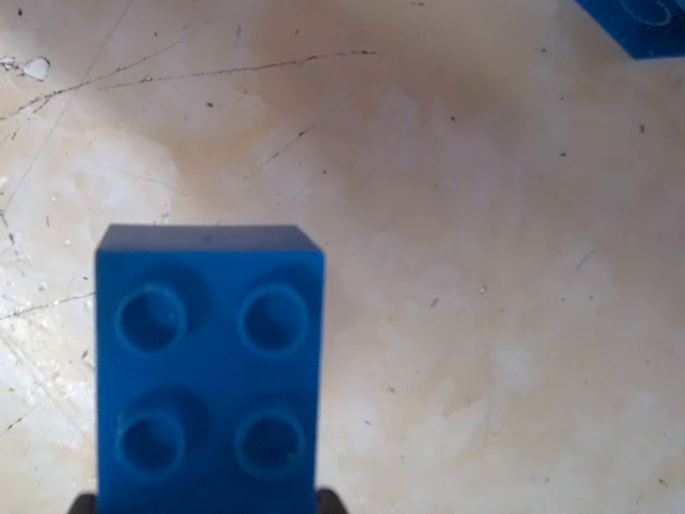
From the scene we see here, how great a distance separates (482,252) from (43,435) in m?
0.15

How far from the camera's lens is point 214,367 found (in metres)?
0.08

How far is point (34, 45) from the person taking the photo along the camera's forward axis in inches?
5.81

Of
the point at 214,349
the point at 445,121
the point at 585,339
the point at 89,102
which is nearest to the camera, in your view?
the point at 214,349

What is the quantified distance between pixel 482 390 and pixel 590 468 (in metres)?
0.05

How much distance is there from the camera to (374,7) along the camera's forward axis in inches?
6.78

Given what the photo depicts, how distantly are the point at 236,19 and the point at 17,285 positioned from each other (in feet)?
0.33

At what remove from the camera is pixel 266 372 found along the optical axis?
0.272ft

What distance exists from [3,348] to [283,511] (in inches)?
4.87

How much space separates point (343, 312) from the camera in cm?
19.2

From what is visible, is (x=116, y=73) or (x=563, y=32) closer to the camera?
(x=116, y=73)

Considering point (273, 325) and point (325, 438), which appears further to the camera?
point (325, 438)

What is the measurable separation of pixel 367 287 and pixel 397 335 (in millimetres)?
18

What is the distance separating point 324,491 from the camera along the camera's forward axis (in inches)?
3.91

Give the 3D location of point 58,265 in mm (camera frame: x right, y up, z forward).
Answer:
(-85, -3, 164)

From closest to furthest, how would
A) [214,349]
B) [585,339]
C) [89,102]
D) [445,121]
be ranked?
[214,349] → [89,102] → [445,121] → [585,339]

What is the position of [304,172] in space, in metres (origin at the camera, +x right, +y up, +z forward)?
(-0.012, 0.024, 0.178)

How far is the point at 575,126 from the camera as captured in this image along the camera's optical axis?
7.77 inches

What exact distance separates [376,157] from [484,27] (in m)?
0.05

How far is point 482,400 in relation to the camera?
212mm

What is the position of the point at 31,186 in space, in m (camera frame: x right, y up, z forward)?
(-0.091, 0.019, 0.157)

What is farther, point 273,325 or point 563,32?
point 563,32

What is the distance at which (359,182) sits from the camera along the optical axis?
184mm
